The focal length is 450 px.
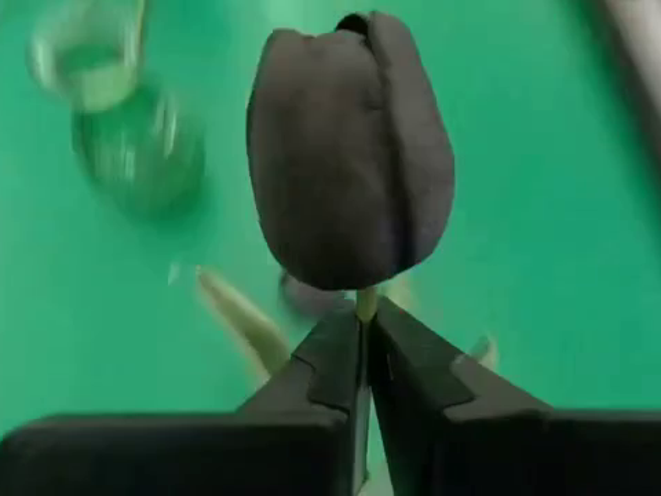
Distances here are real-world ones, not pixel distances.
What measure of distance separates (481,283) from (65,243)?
0.918 ft

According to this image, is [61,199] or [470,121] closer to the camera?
[61,199]

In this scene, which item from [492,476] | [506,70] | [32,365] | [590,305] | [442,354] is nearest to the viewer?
[492,476]

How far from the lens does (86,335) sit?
27.1 centimetres

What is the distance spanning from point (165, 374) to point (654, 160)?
1.286 ft

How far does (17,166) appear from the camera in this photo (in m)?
0.296

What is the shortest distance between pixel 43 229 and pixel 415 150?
29.0 cm

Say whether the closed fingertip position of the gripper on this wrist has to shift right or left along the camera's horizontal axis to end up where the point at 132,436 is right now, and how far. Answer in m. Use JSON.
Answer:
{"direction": "left", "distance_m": 0.020}

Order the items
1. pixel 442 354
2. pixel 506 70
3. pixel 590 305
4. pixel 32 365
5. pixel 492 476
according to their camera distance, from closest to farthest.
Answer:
1. pixel 492 476
2. pixel 442 354
3. pixel 32 365
4. pixel 590 305
5. pixel 506 70

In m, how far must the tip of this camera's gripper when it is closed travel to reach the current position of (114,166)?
0.187

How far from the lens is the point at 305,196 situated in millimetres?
82

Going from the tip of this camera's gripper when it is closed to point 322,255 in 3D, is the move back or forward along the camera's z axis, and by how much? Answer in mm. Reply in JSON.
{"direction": "back", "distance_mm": 25}

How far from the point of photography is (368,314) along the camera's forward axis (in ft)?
0.321

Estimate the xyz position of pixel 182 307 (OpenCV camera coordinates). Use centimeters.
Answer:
(-9.5, 3.8, 28.3)

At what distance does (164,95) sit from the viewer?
222mm

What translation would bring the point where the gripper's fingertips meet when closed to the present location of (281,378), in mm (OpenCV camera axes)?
(-13, 2, -43)

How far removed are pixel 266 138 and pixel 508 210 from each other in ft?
0.932

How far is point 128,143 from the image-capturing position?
0.229 meters

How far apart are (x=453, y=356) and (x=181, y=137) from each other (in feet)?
0.670

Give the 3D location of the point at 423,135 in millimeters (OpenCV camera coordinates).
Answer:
(17, -21, 84)

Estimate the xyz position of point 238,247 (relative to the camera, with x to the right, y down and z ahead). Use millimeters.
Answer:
(-62, -1, 298)

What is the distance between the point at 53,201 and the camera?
0.292 meters

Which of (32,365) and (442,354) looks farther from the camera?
(32,365)

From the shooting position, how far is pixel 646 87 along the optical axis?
378mm

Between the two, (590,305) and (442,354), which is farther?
(590,305)

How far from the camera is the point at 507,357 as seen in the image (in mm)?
299

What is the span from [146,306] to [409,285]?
17.3 cm
